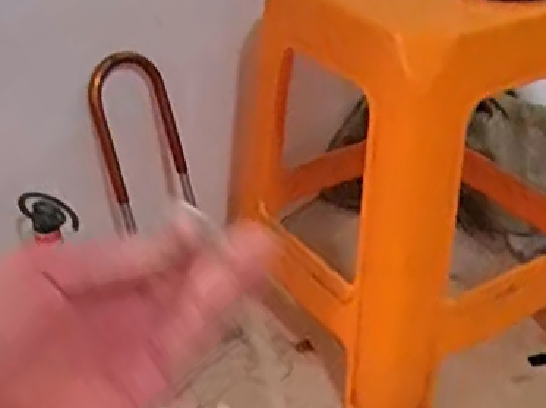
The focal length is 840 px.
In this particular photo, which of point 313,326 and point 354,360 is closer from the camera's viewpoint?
point 354,360

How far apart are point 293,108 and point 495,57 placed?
354mm

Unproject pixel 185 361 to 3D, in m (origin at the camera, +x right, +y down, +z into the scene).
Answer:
(-0.028, 0.051, 0.271)

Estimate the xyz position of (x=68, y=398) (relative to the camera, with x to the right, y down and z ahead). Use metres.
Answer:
(-0.061, 0.058, 0.253)

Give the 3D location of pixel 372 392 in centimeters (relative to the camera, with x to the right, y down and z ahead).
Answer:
(11.2, 21.3, 95.0)

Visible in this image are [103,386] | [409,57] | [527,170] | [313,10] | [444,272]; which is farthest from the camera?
[527,170]

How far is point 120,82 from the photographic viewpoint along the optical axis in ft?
3.212

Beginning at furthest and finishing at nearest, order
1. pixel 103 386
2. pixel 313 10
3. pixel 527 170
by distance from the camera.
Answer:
pixel 527 170, pixel 313 10, pixel 103 386

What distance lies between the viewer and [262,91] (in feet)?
3.494

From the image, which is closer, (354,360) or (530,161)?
(354,360)

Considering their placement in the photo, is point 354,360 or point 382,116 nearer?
point 382,116

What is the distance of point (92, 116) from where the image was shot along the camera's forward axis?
102.0 cm

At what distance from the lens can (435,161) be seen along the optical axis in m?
0.848

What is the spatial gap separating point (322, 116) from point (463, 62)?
1.416 ft

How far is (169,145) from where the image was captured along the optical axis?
44.73 inches

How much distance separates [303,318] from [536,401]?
1.008ft

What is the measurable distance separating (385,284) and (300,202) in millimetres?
348

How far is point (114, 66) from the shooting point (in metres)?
0.950

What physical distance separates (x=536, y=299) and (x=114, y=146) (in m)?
0.548

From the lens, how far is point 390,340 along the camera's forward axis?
926 millimetres

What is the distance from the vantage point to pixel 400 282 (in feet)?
2.959

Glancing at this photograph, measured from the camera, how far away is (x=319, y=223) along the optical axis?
1349 millimetres

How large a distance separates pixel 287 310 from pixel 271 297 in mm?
33
